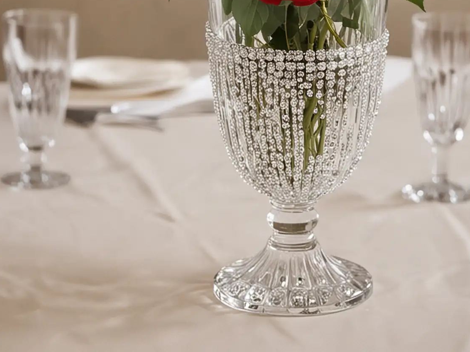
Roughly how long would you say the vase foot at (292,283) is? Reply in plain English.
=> About 0.14 meters.
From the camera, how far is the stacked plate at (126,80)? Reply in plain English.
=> Roughly 1.79 meters from the viewpoint.
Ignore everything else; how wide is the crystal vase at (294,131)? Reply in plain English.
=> Around 0.12 meters across.
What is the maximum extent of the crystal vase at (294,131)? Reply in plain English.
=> It's 0.26 meters long.
